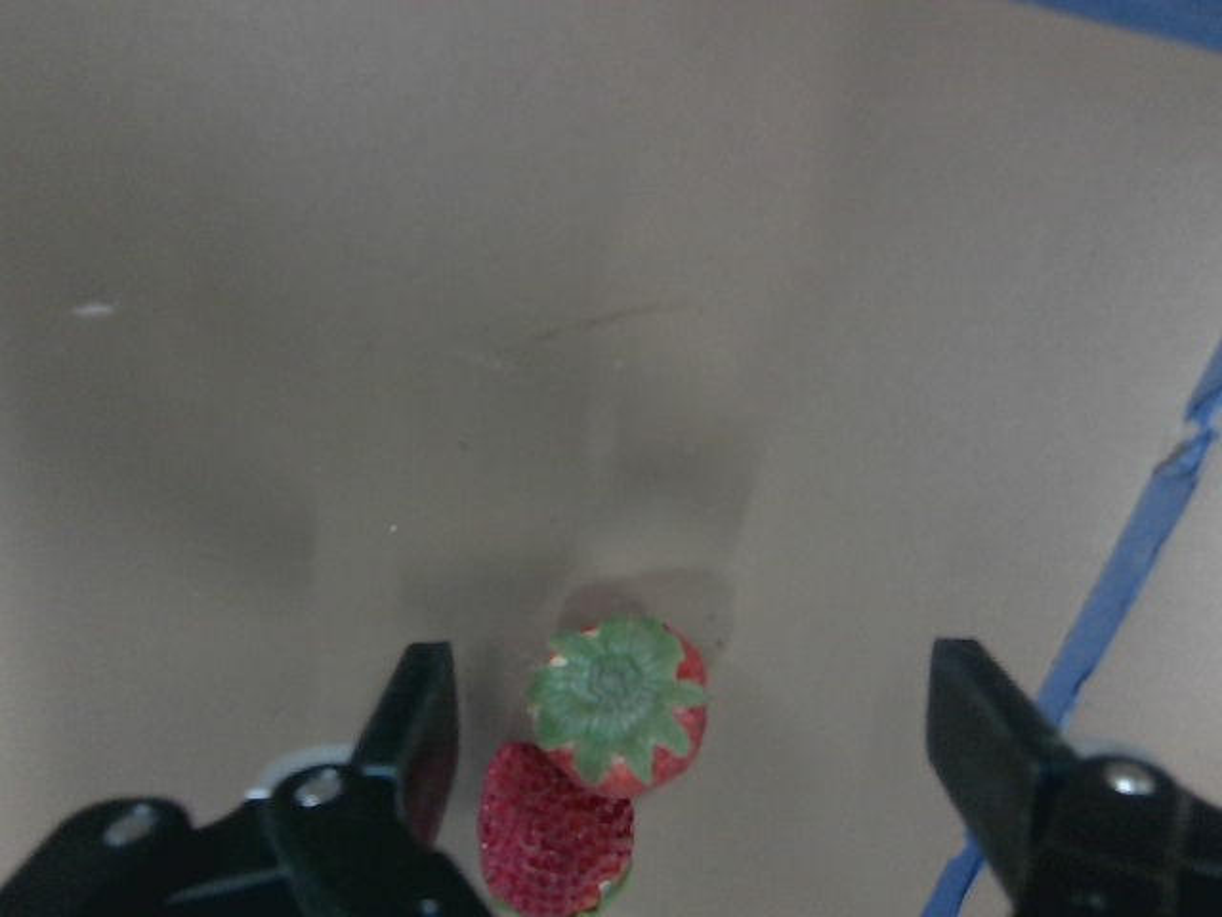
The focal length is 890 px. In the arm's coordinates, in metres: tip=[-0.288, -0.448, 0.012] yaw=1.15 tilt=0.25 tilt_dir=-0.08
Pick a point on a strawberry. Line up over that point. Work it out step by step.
Strawberry: at (617, 696)
Going straight down, the gripper lands at: (690, 672)
Offset right in the picture ≈ -0.013 m
Offset up in the picture ≈ 0.001 m
Picture right, in the arm's axes = (cos(yaw), sin(yaw)) = (cos(1.15), sin(1.15)) = (0.408, 0.913)
Picture up, in the arm's axes = (-sin(yaw), cos(yaw)) = (-0.913, 0.408)
Move = offset right * picture right + offset up * picture up = -0.013 * (0.408, 0.913) + 0.001 * (-0.913, 0.408) = (-0.006, -0.011) m
New position = tip + move = (-0.288, -0.448) + (-0.006, -0.011) = (-0.294, -0.459) m
Distance to move = sqrt((-0.006)^2 + (-0.011)^2) = 0.013 m
Lined up to begin with (within 0.02 m)? 0.013 < 0.02, so yes
